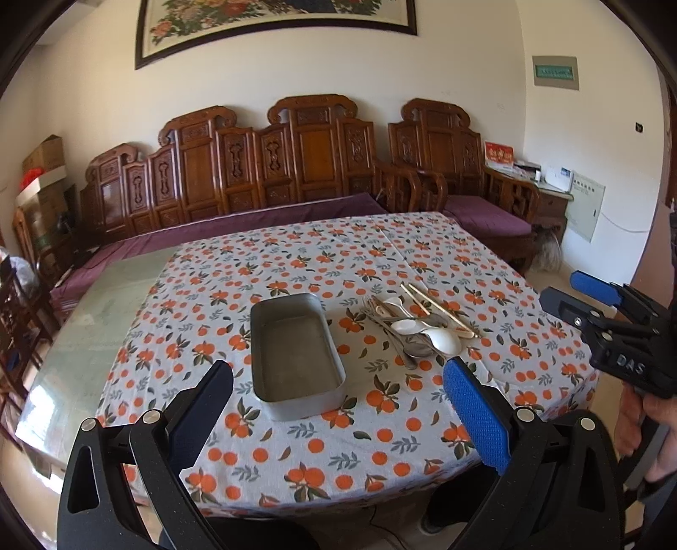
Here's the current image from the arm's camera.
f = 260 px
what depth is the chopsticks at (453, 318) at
Around 46.5 centimeters.
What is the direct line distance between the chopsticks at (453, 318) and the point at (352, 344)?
Around 20.4 centimeters.
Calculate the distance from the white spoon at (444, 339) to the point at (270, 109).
Around 146.8 centimeters.
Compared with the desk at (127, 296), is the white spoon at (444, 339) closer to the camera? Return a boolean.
True
